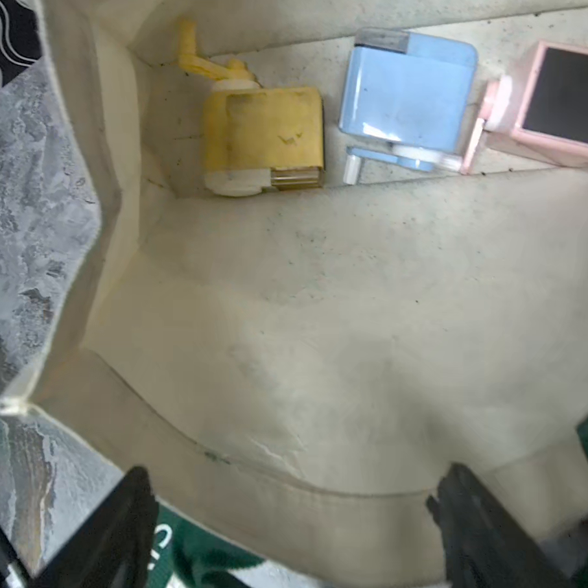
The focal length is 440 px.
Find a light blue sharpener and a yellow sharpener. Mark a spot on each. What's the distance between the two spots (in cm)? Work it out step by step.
Light blue sharpener: pixel (411, 72), depth ≈ 25.6 cm
Yellow sharpener: pixel (260, 124), depth ≈ 28.3 cm
Gap in the image plane ≈ 9.4 cm
Depth gap = 28.3 − 25.6 = 2.7 cm
Distance = √(gap in the image plane² + depth gap²) = √(9.4² + 2.7²) = 9.8 cm
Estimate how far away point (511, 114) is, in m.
0.250
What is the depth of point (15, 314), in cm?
31.0
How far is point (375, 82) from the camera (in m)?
0.263
